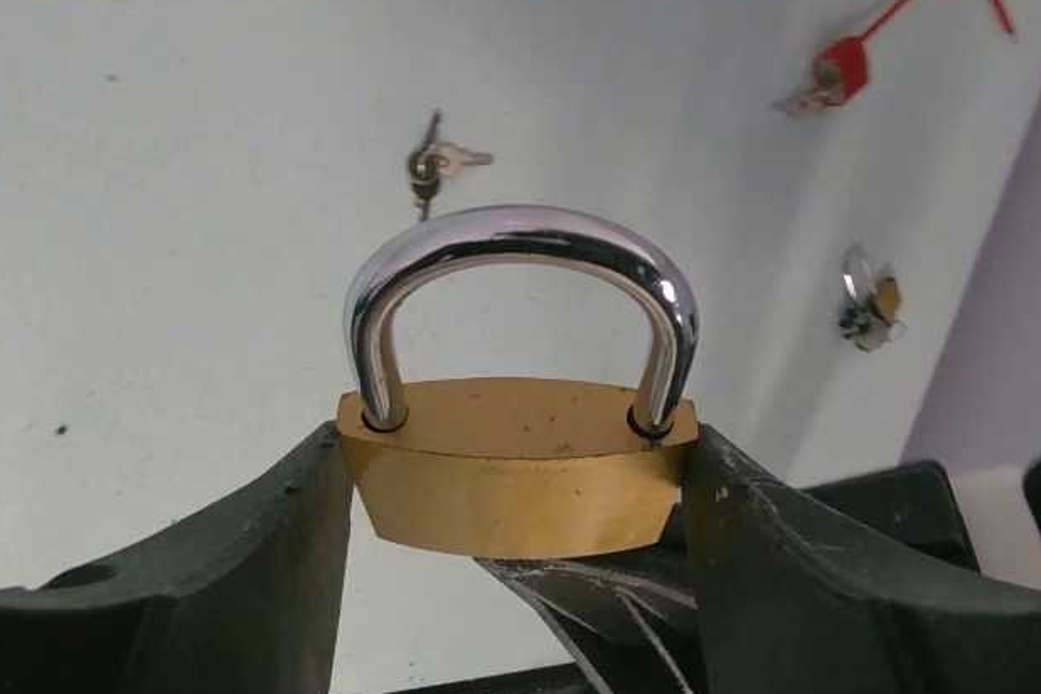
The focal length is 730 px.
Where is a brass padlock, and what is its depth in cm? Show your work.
Position in the image: (507, 467)
Edges: (357, 382), (684, 382)
Span in the image = 684 - 357 = 327 px
Real span ~ 5.6 cm
Depth = focal length * real span / span in the image = 730 * 5.6 / 327 = 12.5 cm
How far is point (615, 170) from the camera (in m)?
0.399
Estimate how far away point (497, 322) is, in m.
0.384
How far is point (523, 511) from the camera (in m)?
0.127
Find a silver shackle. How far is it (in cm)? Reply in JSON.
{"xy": [533, 234], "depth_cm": 10.1}
